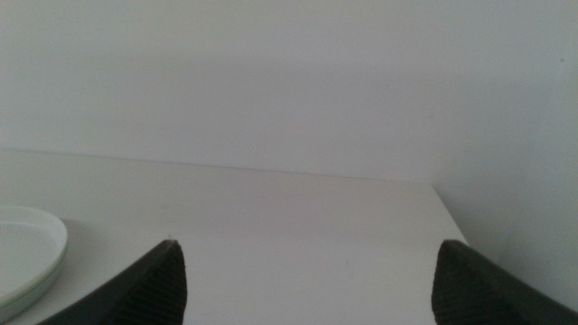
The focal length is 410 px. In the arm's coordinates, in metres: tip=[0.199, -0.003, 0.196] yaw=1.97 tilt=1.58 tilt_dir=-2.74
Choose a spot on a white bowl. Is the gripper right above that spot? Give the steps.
White bowl: at (32, 230)
Going straight down, the gripper lands: below the picture
Offset right in the picture ≈ -0.276 m
Offset up in the picture ≈ 0.292 m
Picture right, in the arm's axes = (cos(yaw), sin(yaw)) = (cos(1.97), sin(1.97)) = (-0.389, 0.921)
Picture up, in the arm's axes = (-sin(yaw), cos(yaw)) = (-0.921, -0.389)
Move = offset right × picture right + offset up × picture up = -0.276 × (-0.389, 0.921) + 0.292 × (-0.921, -0.389) = (-0.162, -0.368) m
New position = tip + move = (0.199, -0.003) + (-0.162, -0.368) = (0.037, -0.371) m
Distance to move = √((-0.162)² + (-0.368)²) = 0.402 m
Lined up (within 0.02 m)? 0.402 ≥ 0.02, so no
